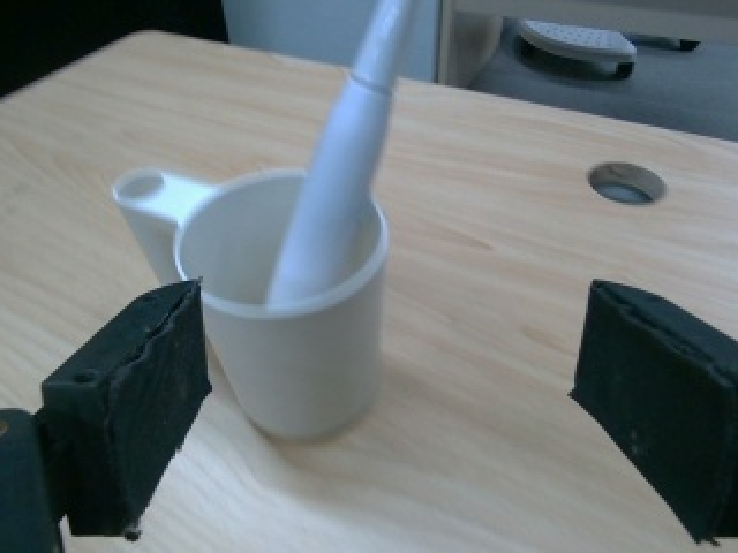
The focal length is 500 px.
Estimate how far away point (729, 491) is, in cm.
6.4
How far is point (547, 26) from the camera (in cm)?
166.5
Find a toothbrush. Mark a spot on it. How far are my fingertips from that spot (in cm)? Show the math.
Where the fingertips would meet: at (389, 305), depth ≈ 11.2 cm
Toothbrush: at (335, 194), depth ≈ 17.0 cm
Forward = object depth - fingertip depth = 17.0 - 11.2 = 5.8 cm
Right of the fingertips ≈ -1.4 cm
Down from the fingertips ≈ -3.4 cm
Total distance = sqrt(forward^2 + right^2 + down^2) = sqrt(5.8^2 + (-1.4)^2 + (-3.4)^2) = 6.9 cm
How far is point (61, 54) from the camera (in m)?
1.270
